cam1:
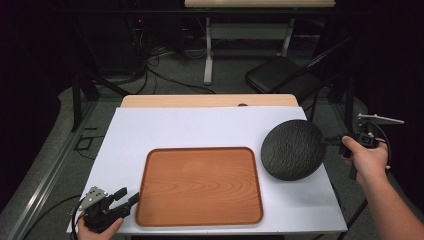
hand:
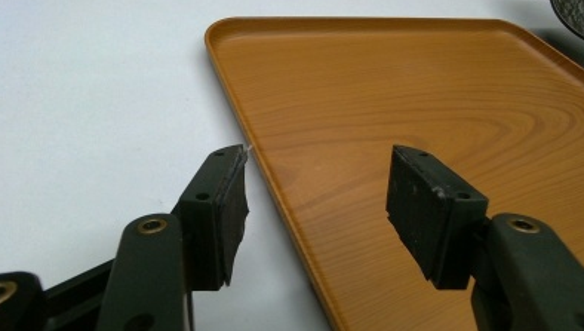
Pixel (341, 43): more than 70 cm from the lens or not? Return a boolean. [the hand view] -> False
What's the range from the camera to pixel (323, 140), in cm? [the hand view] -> 20.1 cm
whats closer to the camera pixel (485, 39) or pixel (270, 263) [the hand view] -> Pixel (270, 263)
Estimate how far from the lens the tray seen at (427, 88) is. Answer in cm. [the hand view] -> 26.5 cm
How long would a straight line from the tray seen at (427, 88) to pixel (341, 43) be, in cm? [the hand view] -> 8.2 cm
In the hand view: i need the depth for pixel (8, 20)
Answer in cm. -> 20.9 cm
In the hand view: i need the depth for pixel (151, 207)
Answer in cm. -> 15.1 cm
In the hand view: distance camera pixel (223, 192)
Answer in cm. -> 7.9 cm
